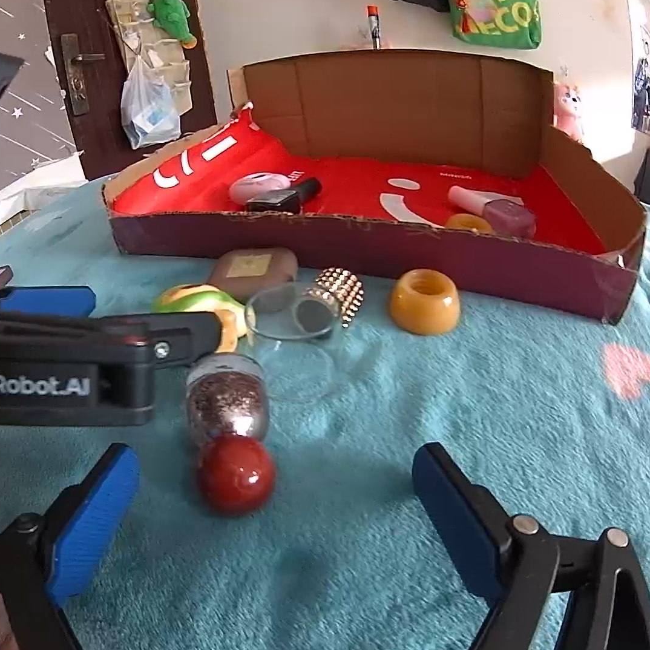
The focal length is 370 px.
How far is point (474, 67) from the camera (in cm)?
26.2
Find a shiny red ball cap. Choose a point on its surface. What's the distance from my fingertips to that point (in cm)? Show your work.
Where the fingertips would meet: at (276, 447), depth ≈ 12.9 cm
Shiny red ball cap: at (233, 440), depth ≈ 11.3 cm
Forward = object depth − fingertip depth = 11.3 − 12.9 = -1.6 cm
Right of the fingertips ≈ -1.3 cm
Down from the fingertips ≈ -0.7 cm
Distance = √(forward² + right² + down²) = √((-1.6)² + (-1.3)² + (-0.7)²) = 2.2 cm
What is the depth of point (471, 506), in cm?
7.4
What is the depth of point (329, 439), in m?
0.13
